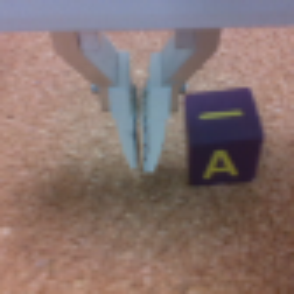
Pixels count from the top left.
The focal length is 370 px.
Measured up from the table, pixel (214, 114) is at 3.6 cm.
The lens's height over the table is 16.5 cm.
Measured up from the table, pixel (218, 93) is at 3.6 cm.
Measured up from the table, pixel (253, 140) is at 3.4 cm.
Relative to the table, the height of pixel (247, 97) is 3.7 cm.
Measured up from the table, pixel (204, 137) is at 3.5 cm.
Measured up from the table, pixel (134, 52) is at 0.0 cm.
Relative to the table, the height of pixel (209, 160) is 2.2 cm.
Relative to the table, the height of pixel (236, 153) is 2.6 cm.
